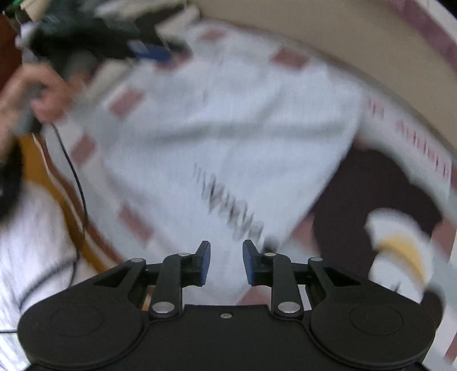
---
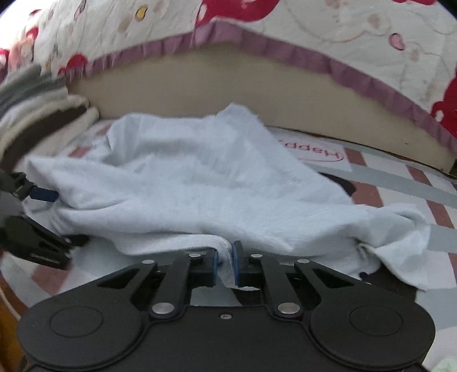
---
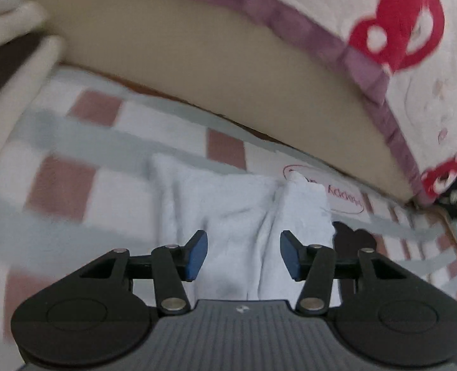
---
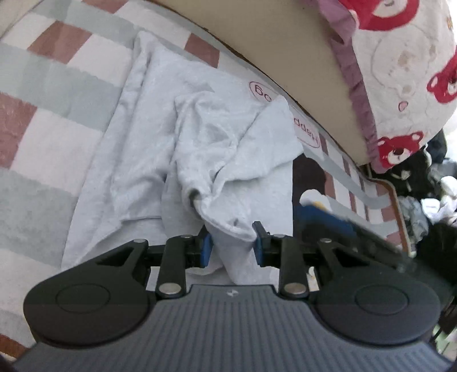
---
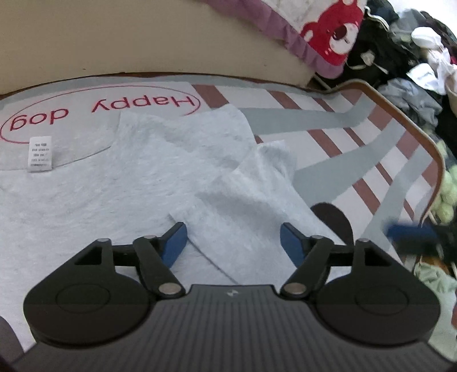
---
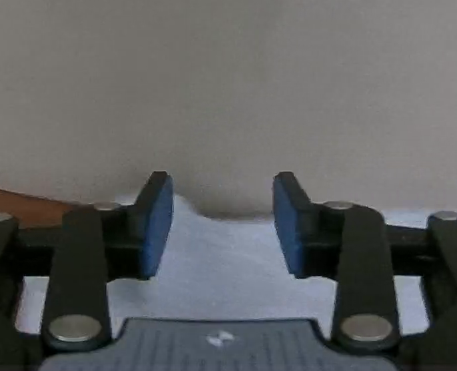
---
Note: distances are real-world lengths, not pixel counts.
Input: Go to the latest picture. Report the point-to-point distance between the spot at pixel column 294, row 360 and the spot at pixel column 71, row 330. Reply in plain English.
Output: Measured point to point, the spot at pixel column 294, row 360 and the spot at pixel column 71, row 330 are 0.031 m apart.
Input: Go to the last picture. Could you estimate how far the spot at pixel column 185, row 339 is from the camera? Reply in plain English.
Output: The spot at pixel column 185, row 339 is at a depth of 0.067 m.
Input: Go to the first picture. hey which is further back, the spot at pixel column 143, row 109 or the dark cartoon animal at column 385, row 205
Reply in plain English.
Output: Of the spot at pixel column 143, row 109 and the dark cartoon animal at column 385, row 205, the camera is farther from the spot at pixel column 143, row 109.
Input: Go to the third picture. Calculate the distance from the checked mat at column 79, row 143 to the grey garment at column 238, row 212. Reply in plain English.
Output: In the real scene, the checked mat at column 79, row 143 and the grey garment at column 238, row 212 are separated by 0.201 m, point to point.
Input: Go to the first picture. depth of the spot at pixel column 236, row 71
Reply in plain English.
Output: The spot at pixel column 236, row 71 appears at a camera distance of 0.325 m.
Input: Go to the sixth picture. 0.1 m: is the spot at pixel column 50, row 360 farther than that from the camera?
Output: no
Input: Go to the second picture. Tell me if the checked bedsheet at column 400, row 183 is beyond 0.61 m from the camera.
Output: no
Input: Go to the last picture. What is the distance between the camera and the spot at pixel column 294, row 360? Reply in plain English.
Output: Relative to the camera, the spot at pixel column 294, row 360 sits at a depth of 0.063 m.
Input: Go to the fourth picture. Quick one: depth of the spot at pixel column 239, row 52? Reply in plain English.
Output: Measured from the camera, the spot at pixel column 239, row 52 is 0.413 m away.
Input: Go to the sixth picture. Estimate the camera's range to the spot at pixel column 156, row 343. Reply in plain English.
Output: The spot at pixel column 156, row 343 lies at roughly 0.066 m from the camera.
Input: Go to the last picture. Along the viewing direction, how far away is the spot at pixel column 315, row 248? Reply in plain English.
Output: Along the camera's viewing axis, the spot at pixel column 315, row 248 is 0.103 m out.
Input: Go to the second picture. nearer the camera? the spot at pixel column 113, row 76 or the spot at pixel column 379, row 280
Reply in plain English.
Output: When the spot at pixel column 113, row 76 and the spot at pixel column 379, row 280 are compared by distance to the camera, the closer is the spot at pixel column 379, row 280.
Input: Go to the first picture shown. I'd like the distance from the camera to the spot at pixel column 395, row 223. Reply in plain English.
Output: The picture puts the spot at pixel column 395, row 223 at a depth of 0.216 m.
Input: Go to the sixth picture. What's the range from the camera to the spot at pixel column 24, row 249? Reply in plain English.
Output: The camera is separated from the spot at pixel column 24, row 249 by 0.094 m.
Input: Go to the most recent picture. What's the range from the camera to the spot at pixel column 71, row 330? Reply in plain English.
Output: From where the picture was taken, the spot at pixel column 71, row 330 is about 0.067 m away.
